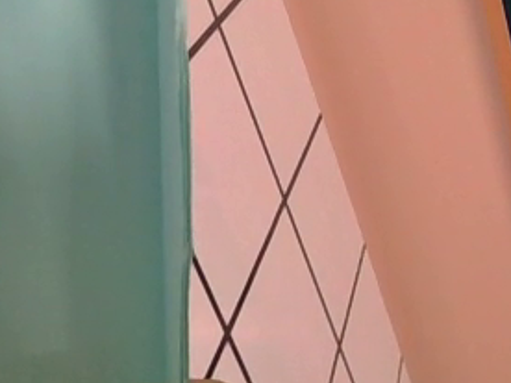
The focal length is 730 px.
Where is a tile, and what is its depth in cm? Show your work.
Position in the image: (237, 197)
Endpoints: (233, 76), (237, 298)
Span in pixels = √((237 - 233)² + (298 - 76)²) = 222 px
Physical span ≈ 10.3 cm
Depth = focal length · physical span / span in pixels = 730 · 10.3 / 222 = 33.9 cm
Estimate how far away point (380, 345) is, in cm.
48.6
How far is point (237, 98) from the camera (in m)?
0.349
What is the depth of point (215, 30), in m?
0.337
